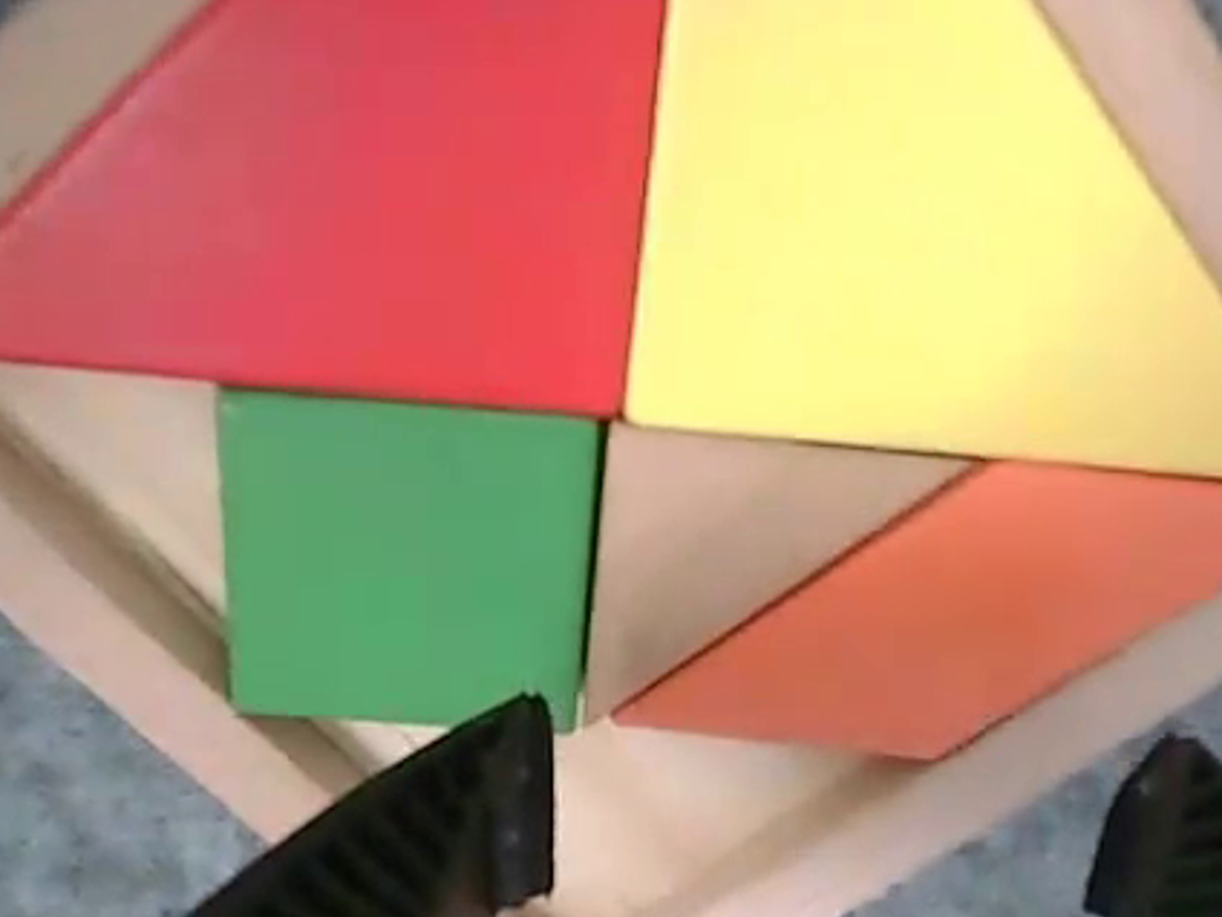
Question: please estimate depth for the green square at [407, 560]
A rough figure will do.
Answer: 14 cm

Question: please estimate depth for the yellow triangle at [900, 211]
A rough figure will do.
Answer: 12 cm

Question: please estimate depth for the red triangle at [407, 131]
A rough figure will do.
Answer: 12 cm

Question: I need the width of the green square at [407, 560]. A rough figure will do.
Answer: 4 cm

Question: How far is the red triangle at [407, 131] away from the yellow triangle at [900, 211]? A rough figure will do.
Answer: 5 cm

